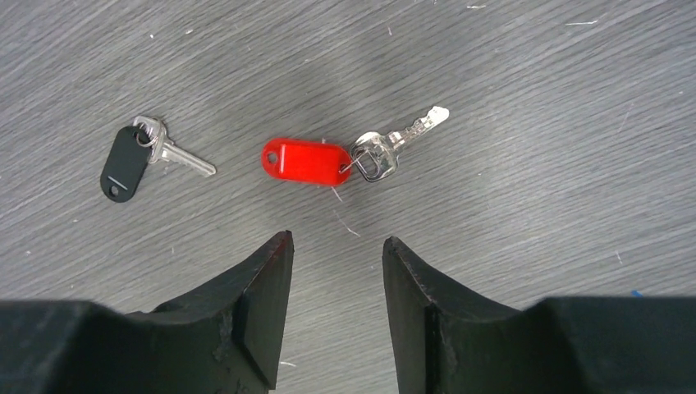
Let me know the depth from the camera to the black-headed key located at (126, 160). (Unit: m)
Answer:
The depth is 0.200 m.
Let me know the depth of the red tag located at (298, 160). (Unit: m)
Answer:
The depth is 0.183 m.
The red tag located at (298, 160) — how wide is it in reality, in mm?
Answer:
About 21 mm.
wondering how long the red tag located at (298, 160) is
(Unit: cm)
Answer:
I make the red tag located at (298, 160) about 4.7 cm.
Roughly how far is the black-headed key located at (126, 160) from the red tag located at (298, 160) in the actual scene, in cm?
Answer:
Somewhere around 10.2 cm.
